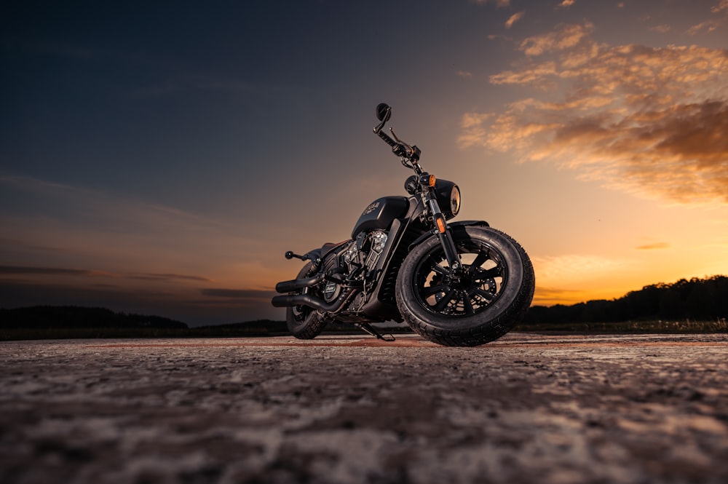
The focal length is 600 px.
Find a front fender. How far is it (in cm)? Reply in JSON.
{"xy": [451, 228], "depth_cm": 327.7}
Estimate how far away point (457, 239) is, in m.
3.25
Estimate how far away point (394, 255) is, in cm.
356.3
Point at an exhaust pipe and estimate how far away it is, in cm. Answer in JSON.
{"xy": [311, 300], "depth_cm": 413.3}
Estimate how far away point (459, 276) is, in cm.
312.9
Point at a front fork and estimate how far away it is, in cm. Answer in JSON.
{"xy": [443, 234], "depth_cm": 321.5}
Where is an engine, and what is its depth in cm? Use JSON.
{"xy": [354, 266], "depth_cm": 386.2}
